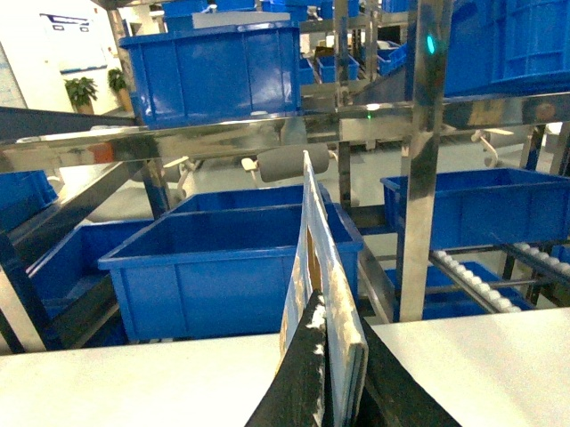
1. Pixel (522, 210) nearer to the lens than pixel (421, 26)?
no
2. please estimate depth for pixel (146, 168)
114.3 centimetres
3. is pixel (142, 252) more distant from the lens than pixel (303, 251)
yes
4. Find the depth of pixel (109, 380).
54.4 centimetres
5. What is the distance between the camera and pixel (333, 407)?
6.7 centimetres
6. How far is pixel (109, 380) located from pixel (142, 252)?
29.3 centimetres
